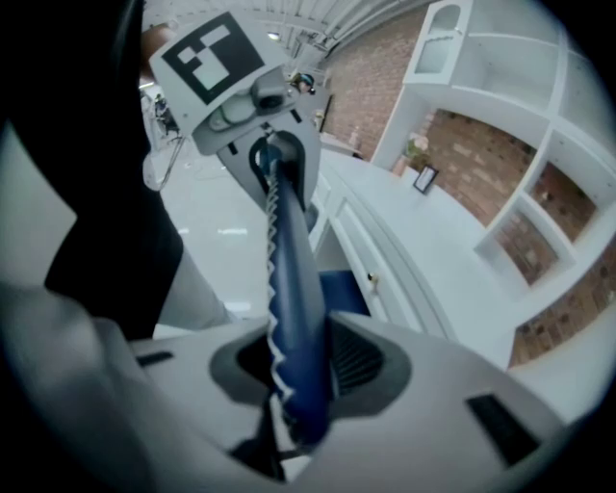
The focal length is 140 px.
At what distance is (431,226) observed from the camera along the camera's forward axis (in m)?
0.362

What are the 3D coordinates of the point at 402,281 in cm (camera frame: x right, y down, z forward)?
(16.5, 7.4, 23.8)

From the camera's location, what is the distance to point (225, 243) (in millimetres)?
1042

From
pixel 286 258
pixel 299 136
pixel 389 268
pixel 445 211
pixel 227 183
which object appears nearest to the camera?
pixel 286 258

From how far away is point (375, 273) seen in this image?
0.298m

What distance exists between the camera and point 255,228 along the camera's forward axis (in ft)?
4.020

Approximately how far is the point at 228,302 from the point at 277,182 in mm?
908

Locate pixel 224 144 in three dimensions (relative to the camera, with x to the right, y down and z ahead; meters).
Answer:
(-0.079, -0.086, 0.101)

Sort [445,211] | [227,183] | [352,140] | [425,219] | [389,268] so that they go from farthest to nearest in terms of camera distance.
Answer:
[227,183], [352,140], [445,211], [425,219], [389,268]

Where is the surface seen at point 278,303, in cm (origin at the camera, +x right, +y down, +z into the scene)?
(-2.0, 3.4, 7.5)

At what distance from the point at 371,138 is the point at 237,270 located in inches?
64.93

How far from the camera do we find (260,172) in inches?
5.47

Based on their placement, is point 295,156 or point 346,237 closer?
point 295,156

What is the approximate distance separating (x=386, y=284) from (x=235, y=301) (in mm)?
862

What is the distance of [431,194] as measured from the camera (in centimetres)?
64.1

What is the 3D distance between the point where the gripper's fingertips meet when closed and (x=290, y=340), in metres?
0.044

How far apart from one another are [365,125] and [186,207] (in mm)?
2039

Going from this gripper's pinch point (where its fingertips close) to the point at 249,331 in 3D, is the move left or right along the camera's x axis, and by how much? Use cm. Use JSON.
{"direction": "left", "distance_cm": 2.5}

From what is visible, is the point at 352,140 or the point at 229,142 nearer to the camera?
the point at 229,142

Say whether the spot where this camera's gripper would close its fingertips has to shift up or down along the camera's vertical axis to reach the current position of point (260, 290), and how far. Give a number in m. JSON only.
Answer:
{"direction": "down", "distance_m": 0.262}

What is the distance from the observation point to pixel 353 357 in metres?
0.062

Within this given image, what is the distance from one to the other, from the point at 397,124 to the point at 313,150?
0.898 metres

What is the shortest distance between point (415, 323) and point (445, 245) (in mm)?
243

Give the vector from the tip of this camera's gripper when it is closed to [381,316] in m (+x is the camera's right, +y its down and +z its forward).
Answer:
(0.153, 0.108, 0.168)

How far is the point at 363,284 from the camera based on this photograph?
339mm

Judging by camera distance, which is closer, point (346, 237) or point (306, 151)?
point (306, 151)

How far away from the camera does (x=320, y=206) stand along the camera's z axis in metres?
0.623
